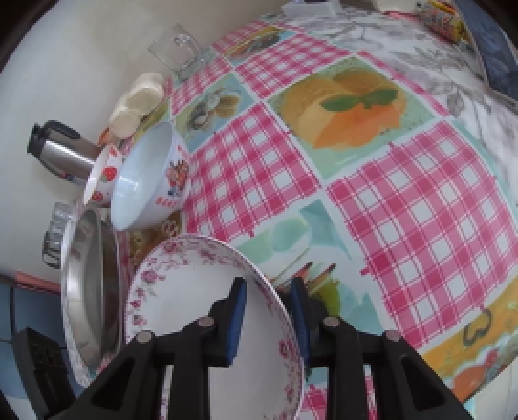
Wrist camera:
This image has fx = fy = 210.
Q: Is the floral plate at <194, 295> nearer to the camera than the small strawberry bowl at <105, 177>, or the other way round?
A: the floral plate
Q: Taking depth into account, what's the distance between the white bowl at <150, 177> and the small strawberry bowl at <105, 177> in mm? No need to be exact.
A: 109 mm
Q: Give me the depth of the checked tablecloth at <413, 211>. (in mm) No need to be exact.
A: 100 mm
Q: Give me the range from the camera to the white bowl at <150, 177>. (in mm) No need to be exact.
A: 208 mm
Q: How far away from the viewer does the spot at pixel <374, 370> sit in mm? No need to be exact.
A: 51 mm
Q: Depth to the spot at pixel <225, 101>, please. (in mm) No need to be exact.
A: 231 mm
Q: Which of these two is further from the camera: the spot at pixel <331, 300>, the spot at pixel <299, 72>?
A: the spot at pixel <299, 72>
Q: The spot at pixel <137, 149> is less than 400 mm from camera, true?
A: yes
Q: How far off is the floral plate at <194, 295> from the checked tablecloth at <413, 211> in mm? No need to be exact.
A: 164 mm
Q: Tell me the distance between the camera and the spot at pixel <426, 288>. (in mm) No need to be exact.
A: 83 mm
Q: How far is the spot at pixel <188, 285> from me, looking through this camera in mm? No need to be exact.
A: 146 mm
